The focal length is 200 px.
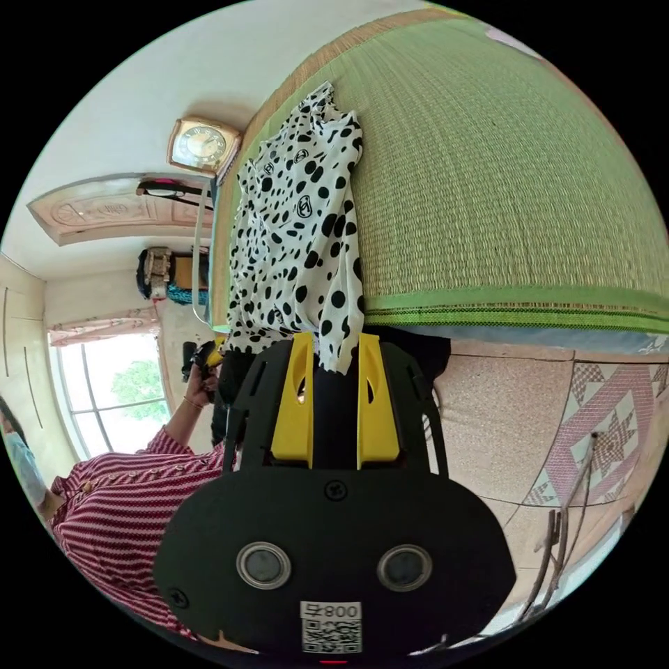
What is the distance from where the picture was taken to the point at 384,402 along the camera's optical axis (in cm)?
7.7

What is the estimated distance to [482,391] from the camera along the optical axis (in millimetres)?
571

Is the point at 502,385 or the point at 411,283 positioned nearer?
the point at 411,283

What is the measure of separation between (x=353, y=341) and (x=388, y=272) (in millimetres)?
82

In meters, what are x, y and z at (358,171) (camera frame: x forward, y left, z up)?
(0.213, -0.031, 0.233)

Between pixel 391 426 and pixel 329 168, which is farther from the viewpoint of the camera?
pixel 329 168

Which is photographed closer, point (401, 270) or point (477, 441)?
point (401, 270)

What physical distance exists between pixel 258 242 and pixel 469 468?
108.9 cm

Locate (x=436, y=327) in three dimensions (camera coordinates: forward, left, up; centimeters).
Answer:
(20.5, -11.3, 1.4)

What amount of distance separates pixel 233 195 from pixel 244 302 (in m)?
0.584

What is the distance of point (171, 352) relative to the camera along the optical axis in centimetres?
224.4

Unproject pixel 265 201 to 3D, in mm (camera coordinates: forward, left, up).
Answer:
(414, 182, 358)

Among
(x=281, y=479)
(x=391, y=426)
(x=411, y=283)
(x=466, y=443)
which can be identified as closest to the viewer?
(x=281, y=479)

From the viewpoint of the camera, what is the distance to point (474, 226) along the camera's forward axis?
0.426 ft

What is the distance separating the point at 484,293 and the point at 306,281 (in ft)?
0.711

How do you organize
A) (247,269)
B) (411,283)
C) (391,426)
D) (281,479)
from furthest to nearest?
1. (247,269)
2. (411,283)
3. (391,426)
4. (281,479)

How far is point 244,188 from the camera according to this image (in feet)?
1.632

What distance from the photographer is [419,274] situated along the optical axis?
0.561 ft

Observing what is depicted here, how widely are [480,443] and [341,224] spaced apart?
84.4 cm

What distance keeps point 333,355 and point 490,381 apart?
0.639 m

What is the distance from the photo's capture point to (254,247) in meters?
0.462

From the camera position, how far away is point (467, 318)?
0.146 meters

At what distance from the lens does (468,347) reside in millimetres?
599
